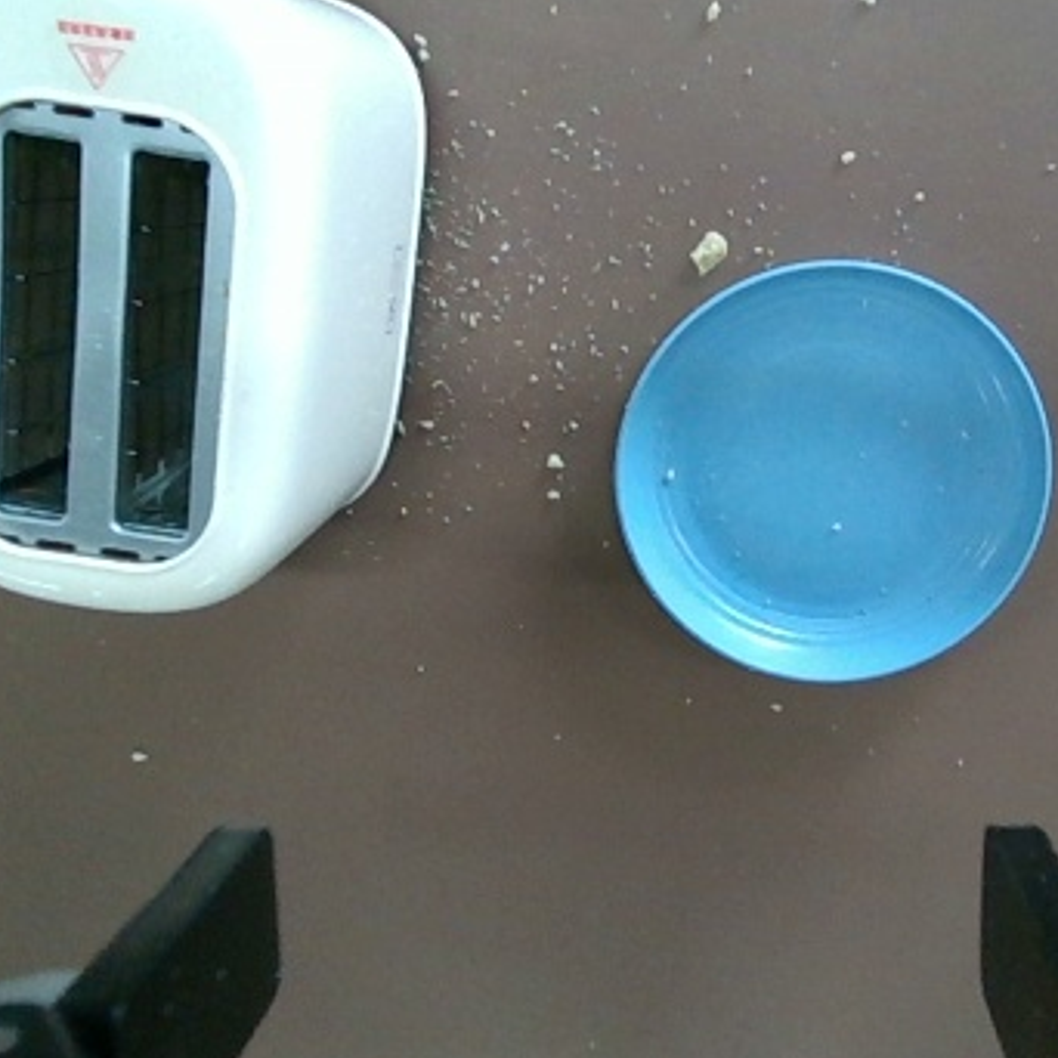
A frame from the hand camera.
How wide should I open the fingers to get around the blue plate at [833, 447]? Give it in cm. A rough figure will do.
Roughly 20 cm.

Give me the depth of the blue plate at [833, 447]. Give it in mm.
The camera is 558 mm from the blue plate at [833, 447].

